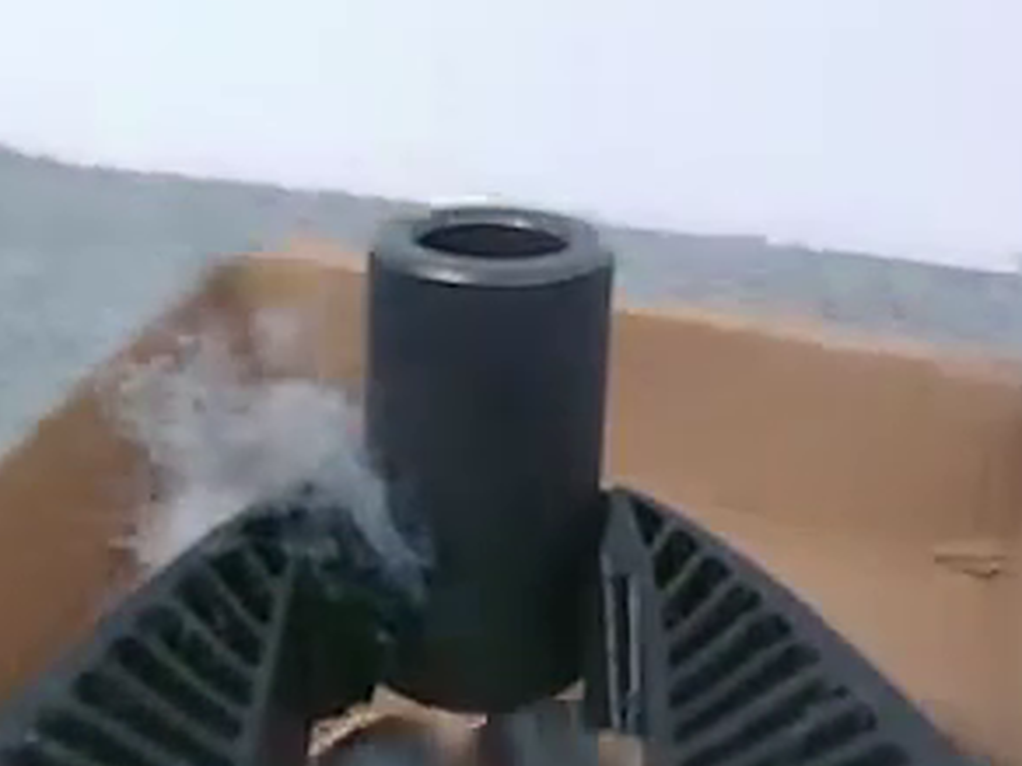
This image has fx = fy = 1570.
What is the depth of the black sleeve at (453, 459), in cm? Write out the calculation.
Actual span ≈ 1.7 cm
Edge pixels: (369, 459), (603, 459)
Span in the image = 603 − 369 = 234 px
Distance from the camera = focal length × actual span / span in the image = 1570 × 1.7 / 234 = 11.4 cm
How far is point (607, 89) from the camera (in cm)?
40.4
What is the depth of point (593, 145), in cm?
41.2
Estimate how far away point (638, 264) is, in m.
0.40
